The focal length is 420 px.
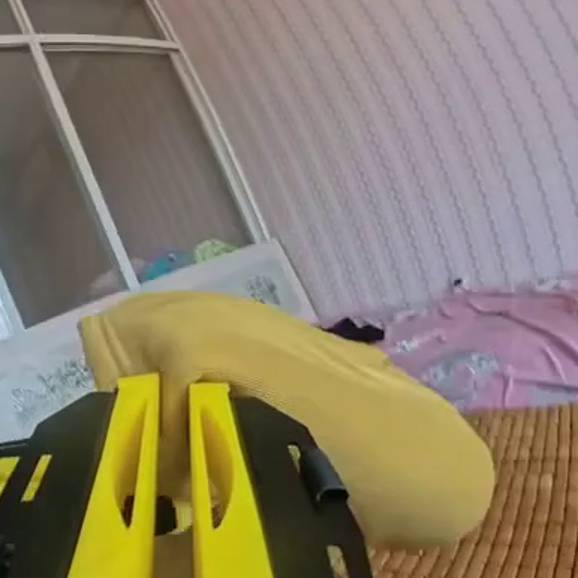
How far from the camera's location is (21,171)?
1590 mm

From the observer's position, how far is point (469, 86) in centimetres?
167.4

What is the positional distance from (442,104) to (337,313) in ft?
3.933

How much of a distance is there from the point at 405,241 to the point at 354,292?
40.0 centimetres

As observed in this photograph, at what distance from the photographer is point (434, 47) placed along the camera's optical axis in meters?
1.689

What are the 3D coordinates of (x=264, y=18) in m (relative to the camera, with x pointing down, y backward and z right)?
(-1.431, -2.049, -0.042)

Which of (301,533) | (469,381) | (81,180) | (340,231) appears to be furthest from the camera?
(340,231)

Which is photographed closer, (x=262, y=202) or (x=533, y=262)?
(x=533, y=262)

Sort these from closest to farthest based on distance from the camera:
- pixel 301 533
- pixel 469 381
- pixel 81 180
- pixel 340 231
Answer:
pixel 301 533, pixel 469 381, pixel 81 180, pixel 340 231

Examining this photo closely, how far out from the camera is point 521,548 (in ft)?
1.544

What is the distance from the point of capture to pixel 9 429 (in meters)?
1.083

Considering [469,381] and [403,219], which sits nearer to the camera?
[469,381]

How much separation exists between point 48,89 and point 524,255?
2.290m

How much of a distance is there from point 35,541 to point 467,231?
80.88 inches

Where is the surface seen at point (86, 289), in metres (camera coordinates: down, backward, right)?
(-0.021, -1.702, -0.881)

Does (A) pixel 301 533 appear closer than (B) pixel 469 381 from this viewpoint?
Yes

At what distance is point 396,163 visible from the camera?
1.973m

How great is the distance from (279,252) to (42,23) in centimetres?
181.5

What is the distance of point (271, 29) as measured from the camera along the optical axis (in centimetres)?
204.8

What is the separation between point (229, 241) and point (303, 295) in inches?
20.53

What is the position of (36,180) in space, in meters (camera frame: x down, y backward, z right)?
(-0.537, -1.633, -1.079)

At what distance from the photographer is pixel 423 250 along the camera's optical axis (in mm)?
2035

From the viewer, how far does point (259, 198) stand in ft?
7.952
